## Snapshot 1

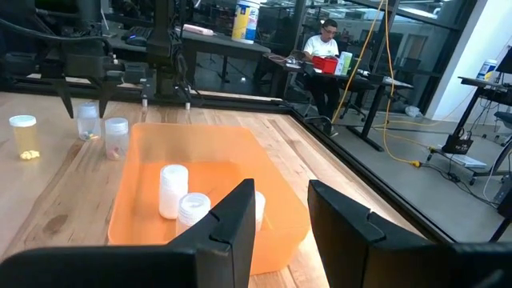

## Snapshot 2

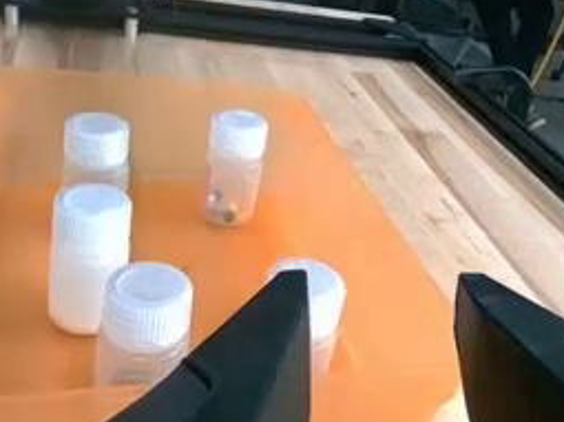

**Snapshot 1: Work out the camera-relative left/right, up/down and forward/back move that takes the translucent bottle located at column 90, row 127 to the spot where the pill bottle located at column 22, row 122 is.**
0.029m to the left, 0.000m up and 0.097m back.

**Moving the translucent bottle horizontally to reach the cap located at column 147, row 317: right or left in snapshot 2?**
Left.

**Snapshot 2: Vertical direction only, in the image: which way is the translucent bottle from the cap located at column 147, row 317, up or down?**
Up.

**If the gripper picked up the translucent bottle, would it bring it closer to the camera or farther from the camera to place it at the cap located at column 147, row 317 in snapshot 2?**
Closer.

